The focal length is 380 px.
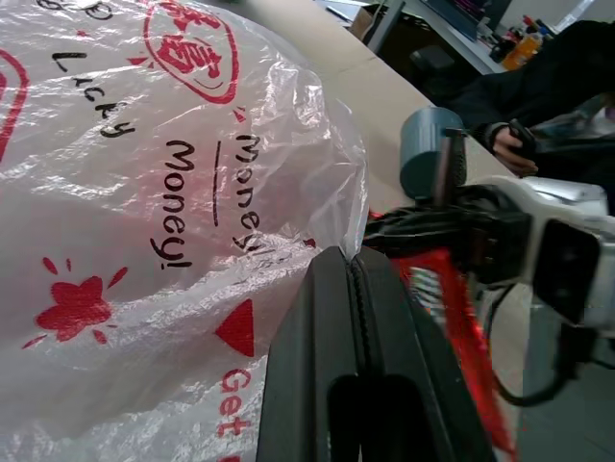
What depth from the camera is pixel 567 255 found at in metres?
0.181

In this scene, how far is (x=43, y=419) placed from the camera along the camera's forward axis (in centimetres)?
9.0

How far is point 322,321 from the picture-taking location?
6.4 centimetres

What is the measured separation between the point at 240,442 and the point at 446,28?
1.362 meters

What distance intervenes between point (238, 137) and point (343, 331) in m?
0.080

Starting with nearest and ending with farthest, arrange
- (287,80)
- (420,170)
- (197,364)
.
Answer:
(197,364), (287,80), (420,170)

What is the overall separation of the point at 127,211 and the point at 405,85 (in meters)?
0.598

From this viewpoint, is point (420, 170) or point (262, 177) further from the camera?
point (420, 170)

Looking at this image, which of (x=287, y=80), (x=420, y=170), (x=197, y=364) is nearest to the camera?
(x=197, y=364)

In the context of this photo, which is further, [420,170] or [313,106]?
[420,170]

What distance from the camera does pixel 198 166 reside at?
0.116 m

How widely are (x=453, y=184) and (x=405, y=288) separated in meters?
0.138

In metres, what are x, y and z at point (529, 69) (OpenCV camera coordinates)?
(0.546, -0.398, 0.924)

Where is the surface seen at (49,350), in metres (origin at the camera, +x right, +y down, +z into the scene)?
(-0.064, 0.030, 0.093)

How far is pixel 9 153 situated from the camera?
0.097 m

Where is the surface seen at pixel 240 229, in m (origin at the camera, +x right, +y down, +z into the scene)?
(-0.021, -0.001, 0.117)

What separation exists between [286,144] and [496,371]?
274 mm

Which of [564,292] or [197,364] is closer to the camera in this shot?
[197,364]

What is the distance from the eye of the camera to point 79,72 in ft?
0.349

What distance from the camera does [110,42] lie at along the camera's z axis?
11.3cm

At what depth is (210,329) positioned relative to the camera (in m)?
0.101

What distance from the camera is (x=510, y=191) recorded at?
202 mm

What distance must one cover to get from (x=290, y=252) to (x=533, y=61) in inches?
42.10
